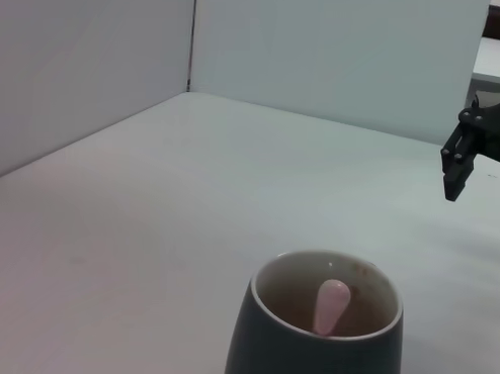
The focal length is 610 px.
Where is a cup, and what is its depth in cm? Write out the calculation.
Position in the image: (316, 332)
Opposite edges: (240, 312), (402, 312)
Size in pixels = 402 - 240 = 162 px
Physical size ≈ 8.1 cm
Depth = focal length · physical size / size in pixels = 610 · 8.1 / 162 = 30.5 cm
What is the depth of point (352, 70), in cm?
85.0
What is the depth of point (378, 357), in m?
0.292
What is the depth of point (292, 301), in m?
0.349
